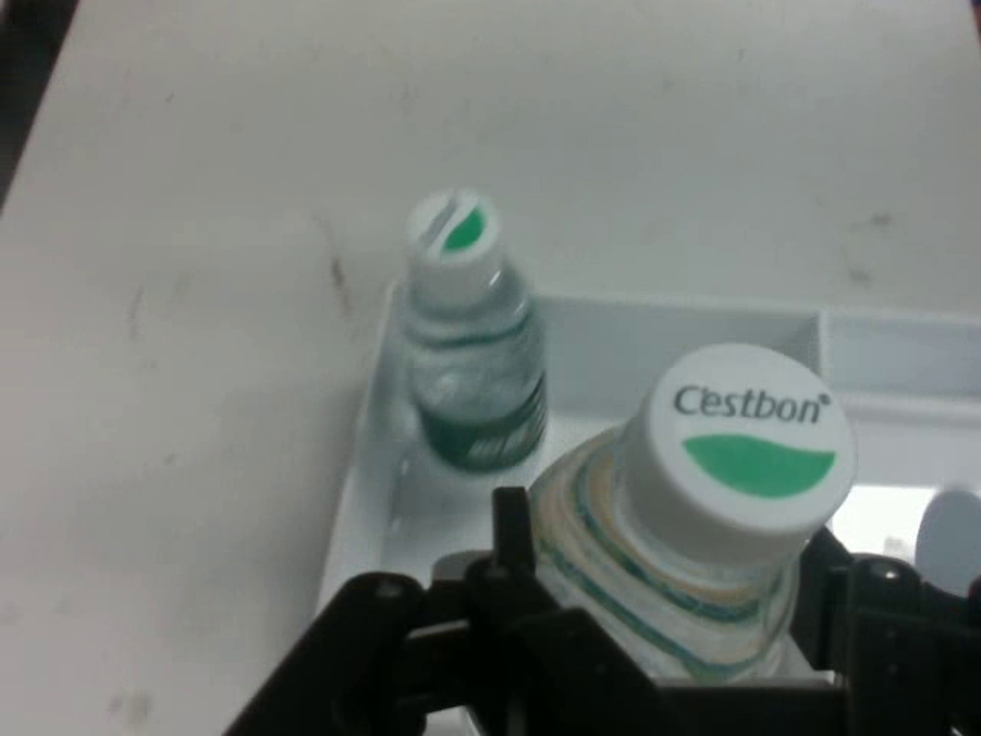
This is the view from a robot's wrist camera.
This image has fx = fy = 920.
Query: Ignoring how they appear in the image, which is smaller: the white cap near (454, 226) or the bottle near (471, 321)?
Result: the white cap
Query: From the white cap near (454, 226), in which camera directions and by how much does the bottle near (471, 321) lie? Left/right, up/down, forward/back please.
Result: right 0.5 cm / down 3.0 cm / forward 2.1 cm
